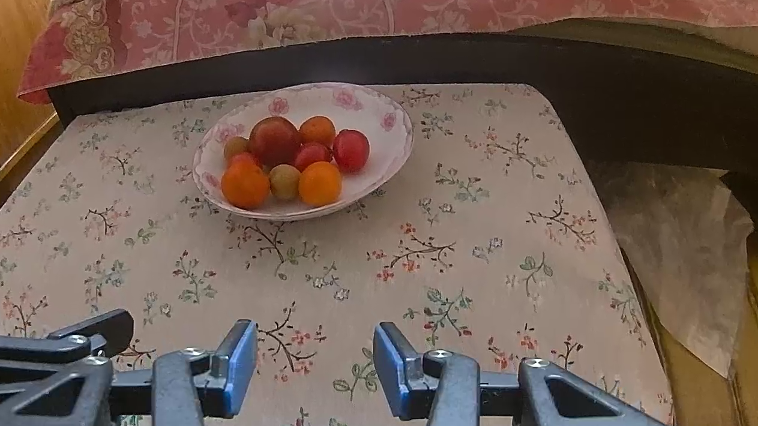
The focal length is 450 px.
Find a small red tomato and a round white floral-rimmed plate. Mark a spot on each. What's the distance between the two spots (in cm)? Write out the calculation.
Small red tomato: pixel (351, 147), depth ≈ 35.1 cm
Round white floral-rimmed plate: pixel (364, 110), depth ≈ 40.2 cm
Difference across the image ≈ 4.8 cm
Depth difference = 40.2 − 35.1 = 5.1 cm
Total distance = √(difference across the image² + depth difference²) = √(4.8² + 5.1²) = 7.0 cm
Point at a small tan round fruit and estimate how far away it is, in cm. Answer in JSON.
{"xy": [284, 177], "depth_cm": 33.6}
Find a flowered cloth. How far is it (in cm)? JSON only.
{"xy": [488, 251], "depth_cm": 29.1}
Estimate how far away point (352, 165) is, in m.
0.352
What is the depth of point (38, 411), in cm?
6.6
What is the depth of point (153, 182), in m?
0.416
